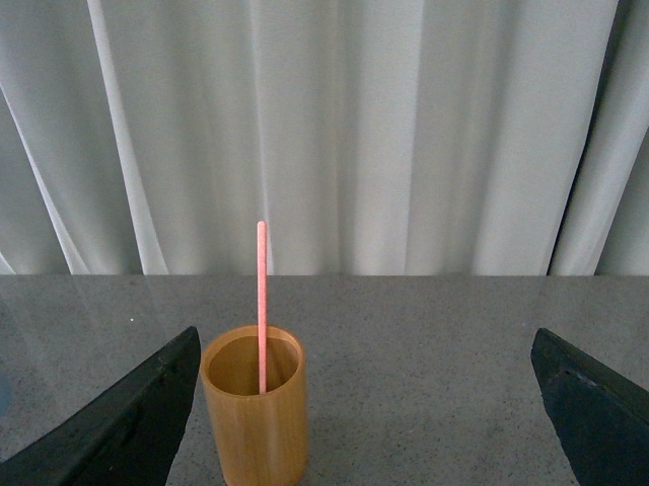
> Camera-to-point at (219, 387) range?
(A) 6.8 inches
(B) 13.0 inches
(B) 13.0 inches
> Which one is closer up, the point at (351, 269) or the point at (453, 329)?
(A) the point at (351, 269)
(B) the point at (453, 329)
(B) the point at (453, 329)
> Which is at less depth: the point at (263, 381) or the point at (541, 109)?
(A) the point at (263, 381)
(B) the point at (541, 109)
(A) the point at (263, 381)
